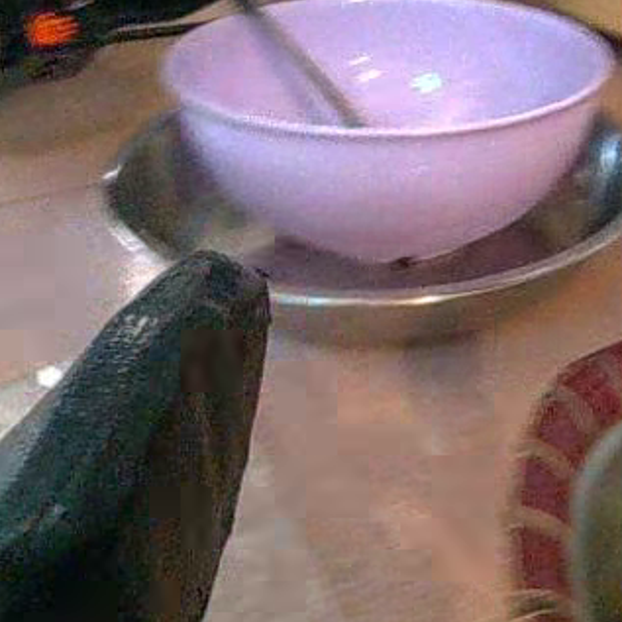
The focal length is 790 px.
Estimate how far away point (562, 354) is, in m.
0.231
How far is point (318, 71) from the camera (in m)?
0.313
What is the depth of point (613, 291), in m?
0.256
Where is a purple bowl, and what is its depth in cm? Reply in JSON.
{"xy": [473, 89], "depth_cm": 31.2}
